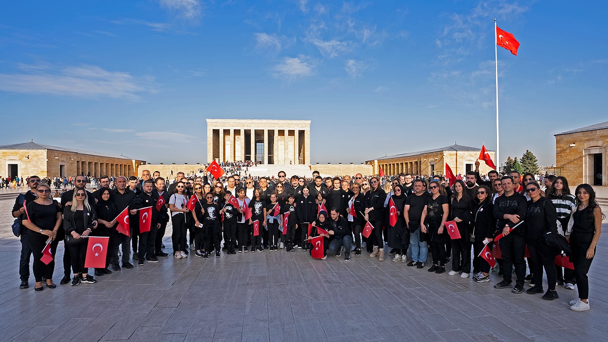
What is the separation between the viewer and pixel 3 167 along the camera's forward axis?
41031 millimetres

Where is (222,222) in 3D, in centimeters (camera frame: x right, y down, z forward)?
(-183, 115, 777)

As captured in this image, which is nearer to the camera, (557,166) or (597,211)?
(597,211)

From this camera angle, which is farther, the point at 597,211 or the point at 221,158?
the point at 221,158

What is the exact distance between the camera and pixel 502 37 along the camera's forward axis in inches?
630

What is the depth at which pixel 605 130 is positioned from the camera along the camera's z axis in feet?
91.7

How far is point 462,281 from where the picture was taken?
568 cm

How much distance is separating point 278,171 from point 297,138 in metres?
13.0

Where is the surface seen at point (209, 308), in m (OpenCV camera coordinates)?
(-1.23, 1.79, 4.50)

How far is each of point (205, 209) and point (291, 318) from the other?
4.02m

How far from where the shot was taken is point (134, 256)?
7426 millimetres

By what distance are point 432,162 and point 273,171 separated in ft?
71.3

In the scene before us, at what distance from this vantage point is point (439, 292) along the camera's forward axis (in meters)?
5.09

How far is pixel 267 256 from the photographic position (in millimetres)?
7559

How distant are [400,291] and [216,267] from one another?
3.41 metres

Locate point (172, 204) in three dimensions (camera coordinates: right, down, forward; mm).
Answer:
(-2759, 694, 7258)

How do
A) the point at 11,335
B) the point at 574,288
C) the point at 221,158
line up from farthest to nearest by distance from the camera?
the point at 221,158 → the point at 574,288 → the point at 11,335

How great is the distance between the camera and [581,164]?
29875 mm

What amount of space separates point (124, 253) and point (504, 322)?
6.41m

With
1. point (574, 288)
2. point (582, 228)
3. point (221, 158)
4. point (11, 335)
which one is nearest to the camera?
point (11, 335)

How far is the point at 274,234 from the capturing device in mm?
8234

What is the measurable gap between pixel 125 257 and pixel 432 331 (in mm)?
5666

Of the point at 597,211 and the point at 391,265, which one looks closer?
the point at 597,211
